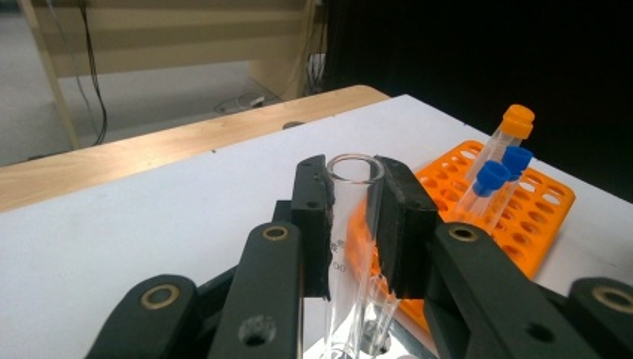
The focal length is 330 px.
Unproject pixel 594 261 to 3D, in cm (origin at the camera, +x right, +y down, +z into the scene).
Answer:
(28.4, 8.3, 32.8)

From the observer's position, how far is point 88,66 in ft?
4.11

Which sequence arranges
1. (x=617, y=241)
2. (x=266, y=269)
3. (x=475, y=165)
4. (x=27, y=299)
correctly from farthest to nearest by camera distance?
(x=617, y=241), (x=475, y=165), (x=27, y=299), (x=266, y=269)

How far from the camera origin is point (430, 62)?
47.82 inches

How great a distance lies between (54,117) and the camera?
1.60 meters

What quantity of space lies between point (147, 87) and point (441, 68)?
5.412 ft

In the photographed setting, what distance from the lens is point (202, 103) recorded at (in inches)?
73.48

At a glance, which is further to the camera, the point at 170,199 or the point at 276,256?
the point at 170,199

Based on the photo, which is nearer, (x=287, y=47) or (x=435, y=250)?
(x=435, y=250)

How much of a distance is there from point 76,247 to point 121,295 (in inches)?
2.48

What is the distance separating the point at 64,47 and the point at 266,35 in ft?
2.82

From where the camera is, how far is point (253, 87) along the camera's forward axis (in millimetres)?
2143

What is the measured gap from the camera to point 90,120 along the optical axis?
1.39 metres

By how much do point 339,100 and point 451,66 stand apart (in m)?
0.75

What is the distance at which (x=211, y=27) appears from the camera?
4.812ft

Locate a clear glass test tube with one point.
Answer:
(351, 225)

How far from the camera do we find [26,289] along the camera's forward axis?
8.71 inches

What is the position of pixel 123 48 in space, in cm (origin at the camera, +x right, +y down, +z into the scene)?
(-77.8, -52.7, 129.6)
